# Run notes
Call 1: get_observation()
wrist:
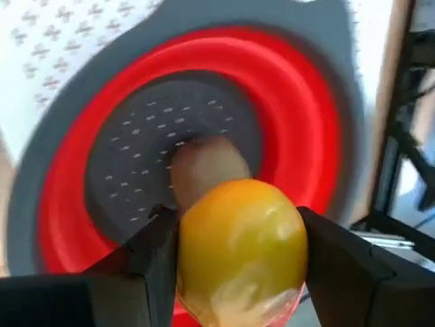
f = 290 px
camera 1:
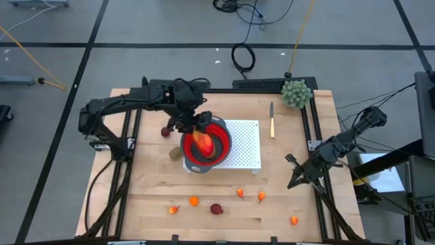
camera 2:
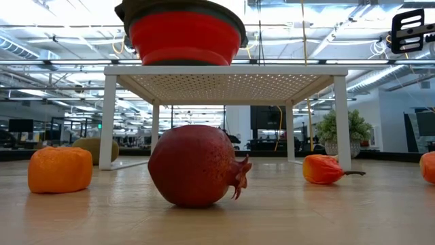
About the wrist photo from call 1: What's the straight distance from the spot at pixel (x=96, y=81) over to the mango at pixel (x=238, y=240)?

6.7 cm.

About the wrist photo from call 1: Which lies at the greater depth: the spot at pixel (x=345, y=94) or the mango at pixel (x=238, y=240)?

The spot at pixel (x=345, y=94).

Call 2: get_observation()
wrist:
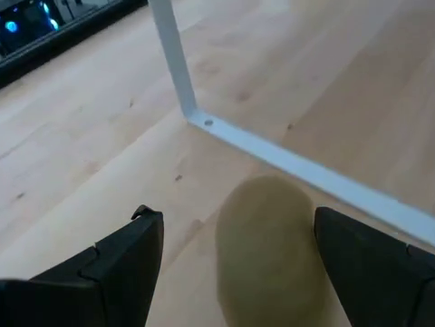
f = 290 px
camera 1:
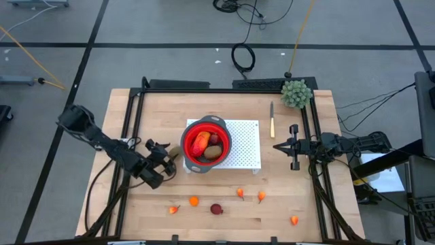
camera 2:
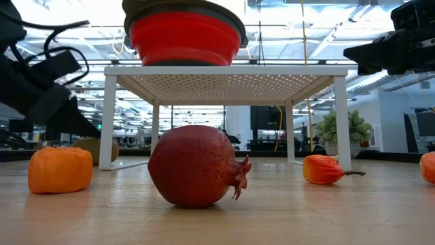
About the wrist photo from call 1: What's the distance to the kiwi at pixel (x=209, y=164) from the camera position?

17.7 cm.

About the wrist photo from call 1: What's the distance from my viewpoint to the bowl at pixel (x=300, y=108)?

19.1 cm.

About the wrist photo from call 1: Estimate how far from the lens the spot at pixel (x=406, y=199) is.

72.8 cm.

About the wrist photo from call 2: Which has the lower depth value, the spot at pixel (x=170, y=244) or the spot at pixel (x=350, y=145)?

The spot at pixel (x=170, y=244).

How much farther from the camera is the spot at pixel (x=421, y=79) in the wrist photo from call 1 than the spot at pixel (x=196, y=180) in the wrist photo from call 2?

34.6 cm.

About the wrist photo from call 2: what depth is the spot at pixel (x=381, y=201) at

16.5 cm.

